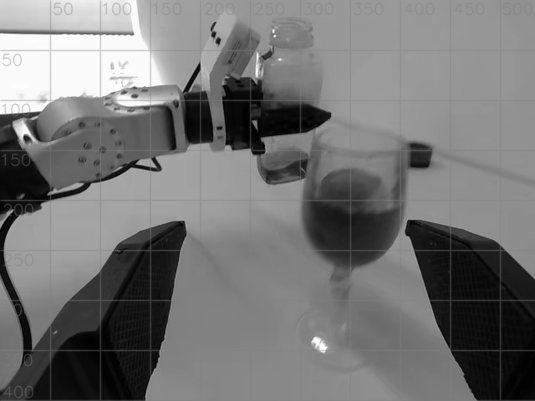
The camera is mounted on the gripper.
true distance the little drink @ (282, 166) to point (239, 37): 13.8 centimetres
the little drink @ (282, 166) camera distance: 35.5 centimetres
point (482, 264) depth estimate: 7.1 centimetres
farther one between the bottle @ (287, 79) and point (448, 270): the bottle @ (287, 79)
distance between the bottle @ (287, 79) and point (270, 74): 1.6 centimetres
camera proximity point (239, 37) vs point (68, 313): point (68, 313)
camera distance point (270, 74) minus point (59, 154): 3.7 centimetres
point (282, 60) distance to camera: 27.8 centimetres
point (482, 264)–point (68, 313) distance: 8.4 centimetres
